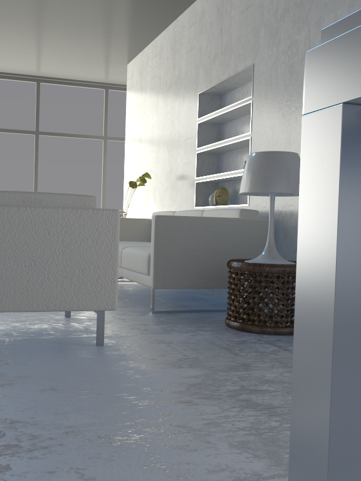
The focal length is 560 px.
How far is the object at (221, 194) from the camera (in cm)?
454.2
